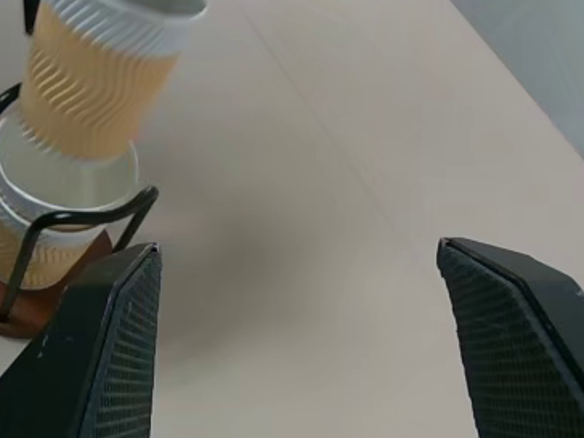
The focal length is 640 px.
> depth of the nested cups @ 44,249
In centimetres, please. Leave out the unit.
32.4
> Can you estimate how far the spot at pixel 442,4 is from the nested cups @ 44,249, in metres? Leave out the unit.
0.719
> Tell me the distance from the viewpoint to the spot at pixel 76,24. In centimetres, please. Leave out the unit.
23.7
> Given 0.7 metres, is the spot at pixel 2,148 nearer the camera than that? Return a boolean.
true
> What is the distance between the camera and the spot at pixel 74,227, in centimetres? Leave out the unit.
30.3
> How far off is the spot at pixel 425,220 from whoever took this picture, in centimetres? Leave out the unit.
61.2
